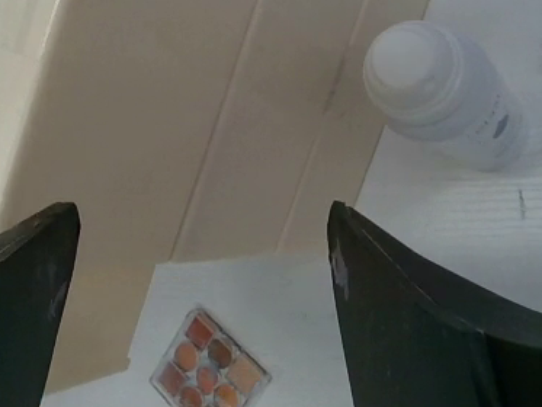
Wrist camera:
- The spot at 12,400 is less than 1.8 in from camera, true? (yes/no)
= No
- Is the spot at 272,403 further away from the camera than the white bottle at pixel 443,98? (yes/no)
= Yes
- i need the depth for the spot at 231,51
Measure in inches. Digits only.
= 7.8
